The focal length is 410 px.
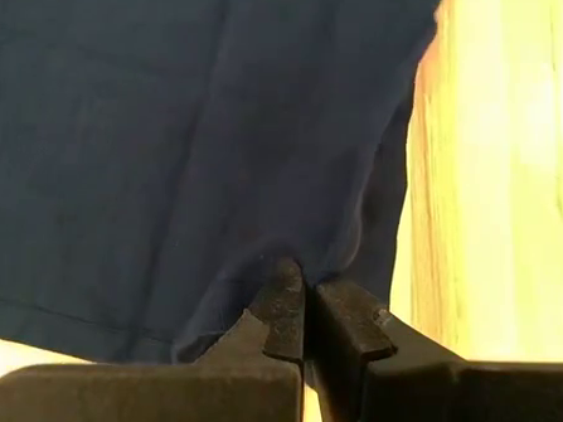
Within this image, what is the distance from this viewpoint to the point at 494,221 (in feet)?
0.61

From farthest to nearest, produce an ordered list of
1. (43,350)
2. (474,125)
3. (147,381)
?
(474,125) → (43,350) → (147,381)

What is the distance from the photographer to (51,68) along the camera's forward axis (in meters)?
0.17

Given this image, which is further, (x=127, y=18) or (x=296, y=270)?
(x=127, y=18)

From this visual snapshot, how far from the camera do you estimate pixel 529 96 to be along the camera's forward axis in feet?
0.67

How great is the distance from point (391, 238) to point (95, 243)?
12.1cm

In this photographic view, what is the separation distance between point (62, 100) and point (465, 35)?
190 millimetres

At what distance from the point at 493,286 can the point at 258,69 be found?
0.14m

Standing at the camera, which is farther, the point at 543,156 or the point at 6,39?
the point at 543,156

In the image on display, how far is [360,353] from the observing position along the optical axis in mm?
61

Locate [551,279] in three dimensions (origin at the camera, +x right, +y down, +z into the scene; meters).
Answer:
(0.120, 0.030, 0.186)

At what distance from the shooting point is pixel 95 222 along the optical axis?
6.21 inches

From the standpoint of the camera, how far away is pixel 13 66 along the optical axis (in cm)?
16.5

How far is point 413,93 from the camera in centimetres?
19.2

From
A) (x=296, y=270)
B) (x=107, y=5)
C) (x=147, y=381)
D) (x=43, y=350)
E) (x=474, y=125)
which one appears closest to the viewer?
(x=147, y=381)

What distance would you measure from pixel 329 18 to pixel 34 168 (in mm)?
143

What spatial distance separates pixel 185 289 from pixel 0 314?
0.228 ft

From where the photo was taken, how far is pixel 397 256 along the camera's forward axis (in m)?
0.18

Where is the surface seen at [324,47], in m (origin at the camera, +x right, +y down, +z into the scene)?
(0.019, -0.074, 0.185)

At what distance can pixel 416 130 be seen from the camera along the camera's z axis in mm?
190

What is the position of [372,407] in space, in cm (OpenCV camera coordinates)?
(1.2, 2.7, 5.6)

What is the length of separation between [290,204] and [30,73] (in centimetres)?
12.2

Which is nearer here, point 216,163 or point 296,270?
point 296,270
